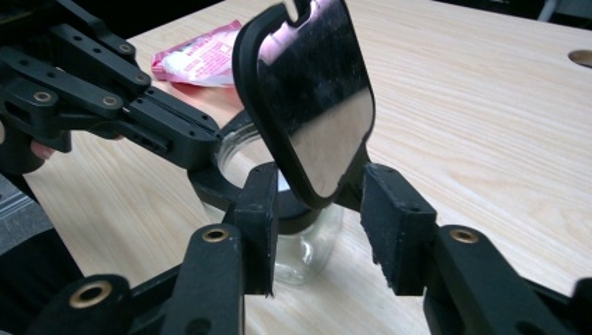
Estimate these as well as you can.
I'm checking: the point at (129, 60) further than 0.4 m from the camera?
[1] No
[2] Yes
1
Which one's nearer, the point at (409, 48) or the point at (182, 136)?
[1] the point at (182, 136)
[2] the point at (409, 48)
1
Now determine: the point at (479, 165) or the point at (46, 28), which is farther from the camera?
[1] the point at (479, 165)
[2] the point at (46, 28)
1
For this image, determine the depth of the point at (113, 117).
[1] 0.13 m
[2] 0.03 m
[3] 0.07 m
1
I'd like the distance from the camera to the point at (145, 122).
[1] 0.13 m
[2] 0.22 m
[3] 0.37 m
1
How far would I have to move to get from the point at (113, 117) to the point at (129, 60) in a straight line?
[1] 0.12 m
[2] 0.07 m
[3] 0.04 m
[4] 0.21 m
3
